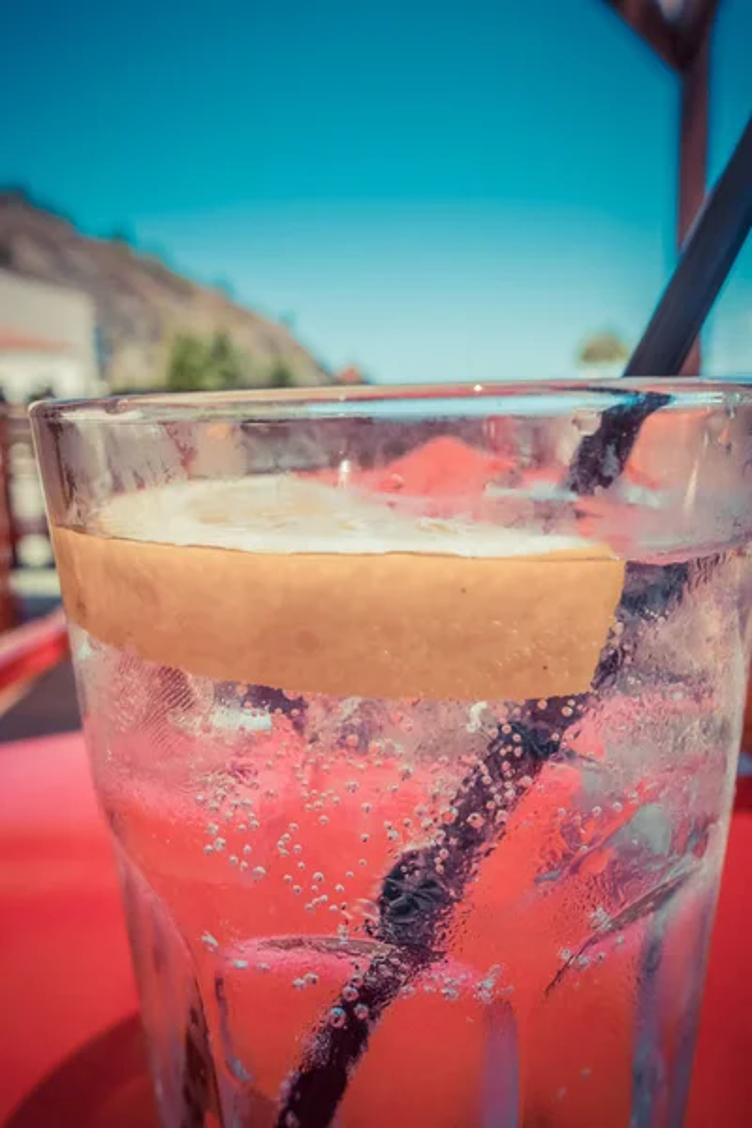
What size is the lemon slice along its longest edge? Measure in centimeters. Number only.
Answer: 6.0
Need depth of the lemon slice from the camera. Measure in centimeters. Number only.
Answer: 11.6
